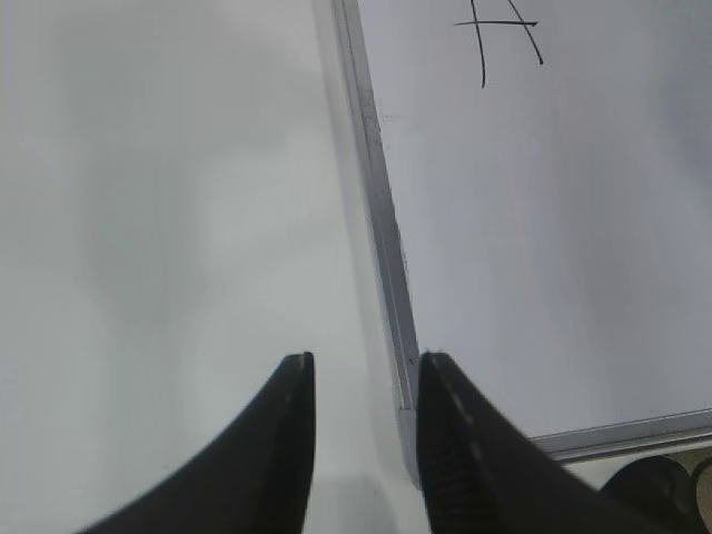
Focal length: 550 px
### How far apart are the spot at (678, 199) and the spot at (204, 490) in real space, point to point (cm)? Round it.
43 cm

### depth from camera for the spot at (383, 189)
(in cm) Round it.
40 cm

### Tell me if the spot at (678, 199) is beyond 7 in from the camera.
yes

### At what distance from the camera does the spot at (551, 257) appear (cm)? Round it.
40 cm

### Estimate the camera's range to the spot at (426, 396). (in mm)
105 mm

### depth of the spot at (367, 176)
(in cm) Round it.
41 cm

